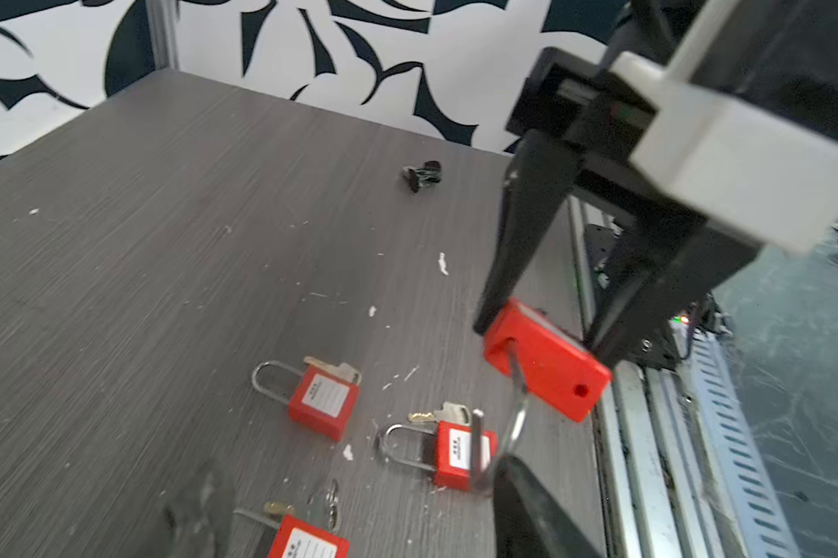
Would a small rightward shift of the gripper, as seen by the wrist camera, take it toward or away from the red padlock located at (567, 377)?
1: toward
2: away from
1
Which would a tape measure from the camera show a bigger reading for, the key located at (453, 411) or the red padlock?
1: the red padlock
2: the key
2
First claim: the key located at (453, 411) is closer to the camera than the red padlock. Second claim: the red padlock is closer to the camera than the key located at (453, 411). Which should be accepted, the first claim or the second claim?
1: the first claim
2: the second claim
2
